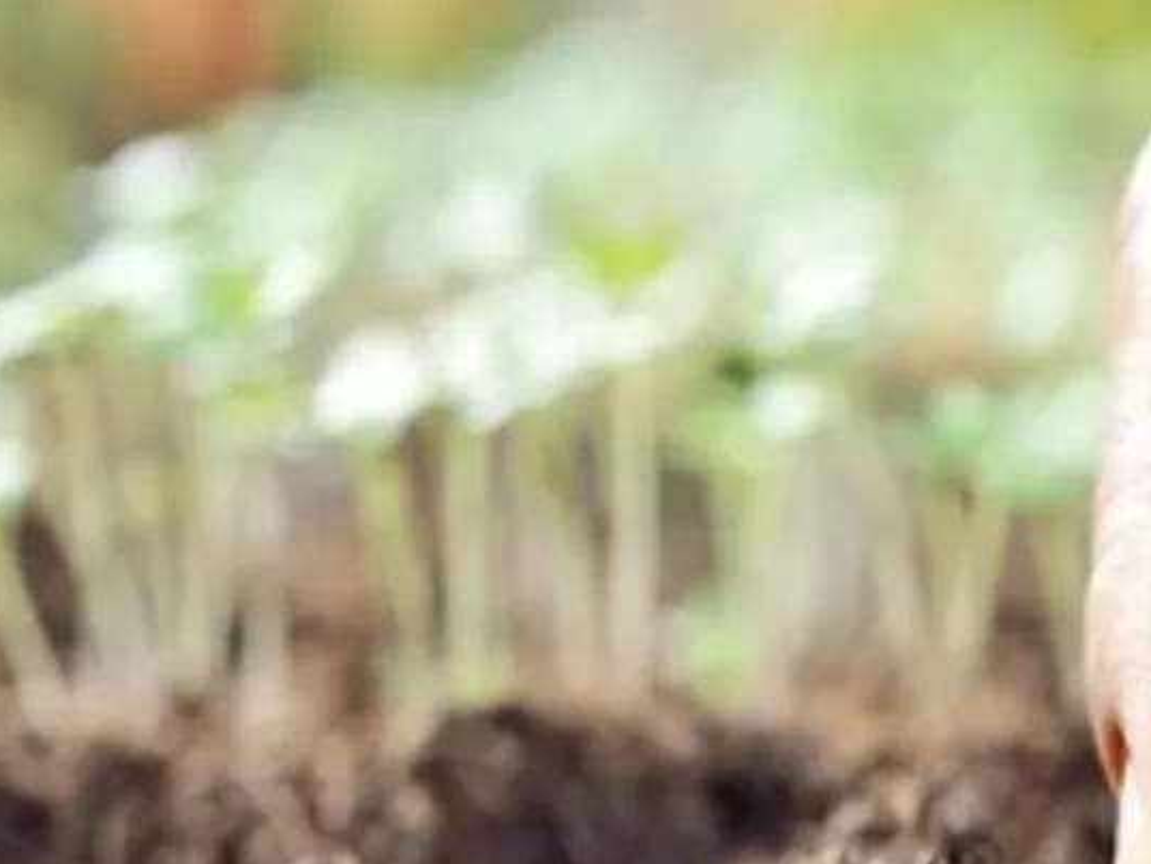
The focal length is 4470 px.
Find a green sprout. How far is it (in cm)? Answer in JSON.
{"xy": [380, 489], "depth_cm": 46.3}
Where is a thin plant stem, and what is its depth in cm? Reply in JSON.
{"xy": [635, 528], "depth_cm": 48.1}
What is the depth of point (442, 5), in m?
0.651
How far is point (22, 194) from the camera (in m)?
0.602
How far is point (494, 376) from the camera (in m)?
0.438
